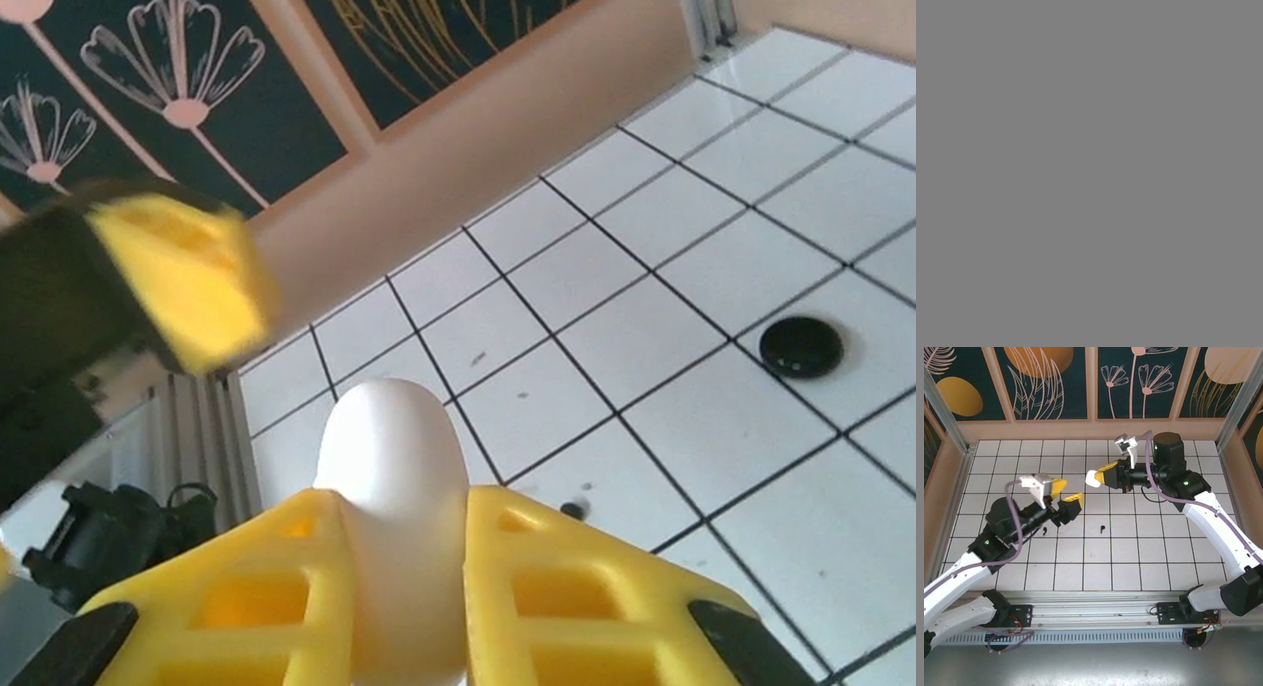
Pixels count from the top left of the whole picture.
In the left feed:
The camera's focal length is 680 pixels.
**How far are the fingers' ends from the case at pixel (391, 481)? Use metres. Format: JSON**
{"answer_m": 0.010}

